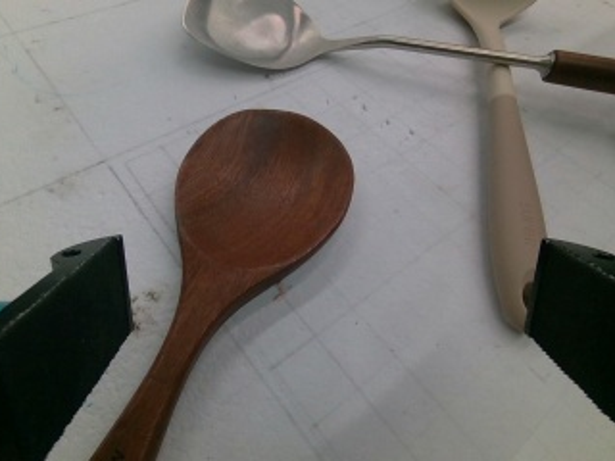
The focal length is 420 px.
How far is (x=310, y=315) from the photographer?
0.16 metres

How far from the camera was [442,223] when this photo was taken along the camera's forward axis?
0.20 metres

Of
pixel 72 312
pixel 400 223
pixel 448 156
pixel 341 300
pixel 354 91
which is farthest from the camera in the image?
pixel 354 91

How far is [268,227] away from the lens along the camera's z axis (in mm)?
172

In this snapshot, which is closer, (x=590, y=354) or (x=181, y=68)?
(x=590, y=354)

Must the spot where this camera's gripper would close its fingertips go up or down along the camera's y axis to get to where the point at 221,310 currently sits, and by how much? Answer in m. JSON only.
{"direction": "down", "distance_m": 0.021}

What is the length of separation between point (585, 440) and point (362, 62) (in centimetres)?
22.2

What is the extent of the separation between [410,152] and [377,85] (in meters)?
0.06

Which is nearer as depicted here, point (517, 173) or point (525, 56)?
point (517, 173)

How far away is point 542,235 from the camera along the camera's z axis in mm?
181

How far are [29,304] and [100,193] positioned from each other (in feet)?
0.44

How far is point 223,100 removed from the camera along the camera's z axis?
228 millimetres

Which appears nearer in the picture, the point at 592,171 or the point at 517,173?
the point at 517,173

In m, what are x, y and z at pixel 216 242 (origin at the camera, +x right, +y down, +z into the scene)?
(-0.036, 0.005, 0.164)

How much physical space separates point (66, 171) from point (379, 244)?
14.7cm

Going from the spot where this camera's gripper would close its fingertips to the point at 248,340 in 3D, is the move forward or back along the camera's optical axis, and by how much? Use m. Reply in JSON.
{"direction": "forward", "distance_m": 0.040}

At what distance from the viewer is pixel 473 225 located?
7.84 inches

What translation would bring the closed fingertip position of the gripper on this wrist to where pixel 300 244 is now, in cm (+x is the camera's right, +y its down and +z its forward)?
(-0.7, -0.2, 5.5)

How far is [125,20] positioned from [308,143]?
0.537 feet

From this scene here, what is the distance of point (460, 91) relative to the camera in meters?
0.26

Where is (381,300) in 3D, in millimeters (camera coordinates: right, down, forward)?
(30, 28, 170)

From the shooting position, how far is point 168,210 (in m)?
0.18

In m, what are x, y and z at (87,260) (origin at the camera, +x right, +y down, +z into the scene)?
(-0.042, 0.006, 0.077)

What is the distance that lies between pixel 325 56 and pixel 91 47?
142 millimetres

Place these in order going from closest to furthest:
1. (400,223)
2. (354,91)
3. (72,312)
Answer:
(72,312), (400,223), (354,91)

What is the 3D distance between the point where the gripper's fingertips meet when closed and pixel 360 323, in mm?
60

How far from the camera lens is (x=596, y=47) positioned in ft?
1.01
